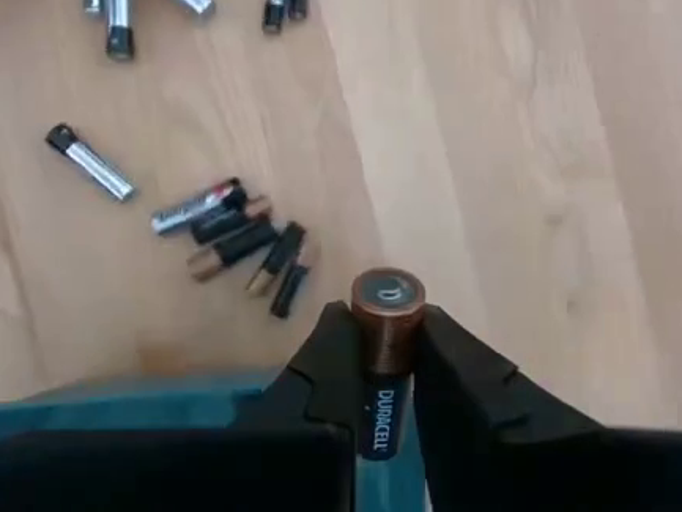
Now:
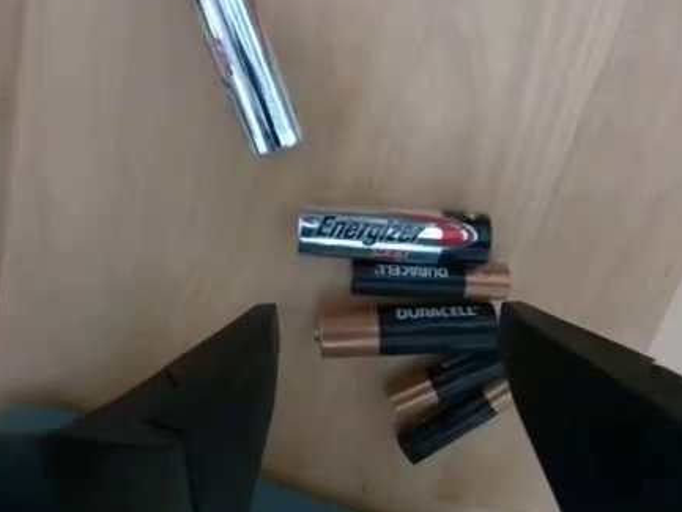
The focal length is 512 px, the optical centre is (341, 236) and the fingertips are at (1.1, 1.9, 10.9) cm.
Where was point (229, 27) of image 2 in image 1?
[81, 157]
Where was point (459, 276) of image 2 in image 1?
[240, 209]
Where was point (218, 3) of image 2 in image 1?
[73, 150]
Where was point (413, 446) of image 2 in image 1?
[278, 309]
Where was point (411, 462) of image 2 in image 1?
[282, 317]
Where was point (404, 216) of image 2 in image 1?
[196, 196]
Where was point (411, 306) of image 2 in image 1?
[228, 235]
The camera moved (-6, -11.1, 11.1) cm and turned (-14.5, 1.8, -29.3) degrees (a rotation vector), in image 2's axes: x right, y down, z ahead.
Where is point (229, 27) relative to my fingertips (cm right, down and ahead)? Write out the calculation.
In image 1: (81, 157)
Lens distortion: small
With the camera's turn undone = (81, 157) rotated by (14.5, -1.8, 29.3) degrees = (148, -123)
Shift in y = -123 - 27 = -150 px
Pixels from centre = -123 - 236 = -359 px
Depth = (focal length * move down - pixels from centre * move ahead) / shift = (512 * (-11.1) - (-359) * 11.1) / (-150) = (-5683.2 - (-3984.9)) / (-150) = -1698.3 / (-150) = 11.3 cm
Right of the camera = (x - centre x) * depth / focal length = (229 - 341) * 11.3 / 512 = -2.5 cm
Down from the camera = (y - centre y) * depth / focal length = (27 - 236) * 11.3 / 512 = -4.6 cm
From the fingertips = (right, down, depth) - fingertips = (-2.5, -4.6, 11.3) - (1.1, 1.9, 10.9) = (-3.6, -6.5, 0.4) cm
Would the fingertips close on that exact spot? no
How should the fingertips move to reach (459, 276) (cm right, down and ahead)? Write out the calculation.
In image 1: (240, 209)
Lens distortion: small
With the camera's turn undone = (240, 209) rotated by (14.5, -1.8, 29.3) degrees = (279, 25)
Shift in y = 25 - 276 = -251 px
Pixels from centre = 25 - 236 = -211 px
Depth = (focal length * move down - pixels from centre * move ahead) / shift = (512 * (-11.1) - (-211) * 11.1) / (-251) = (-5683.2 - (-2342.1)) / (-251) = -3341.1 / (-251) = 13.3 cm
Right of the camera = (x - centre x) * depth / focal length = (459 - 341) * 13.3 / 512 = 3.1 cm
Down from the camera = (y - centre y) * depth / focal length = (276 - 236) * 13.3 / 512 = 1.0 cm
From the fingertips = (right, down, depth) - fingertips = (3.1, 1.0, 13.3) - (1.1, 1.9, 10.9) = (2.0, -0.9, 2.4) cm
Would the fingertips close on that exact spot? no
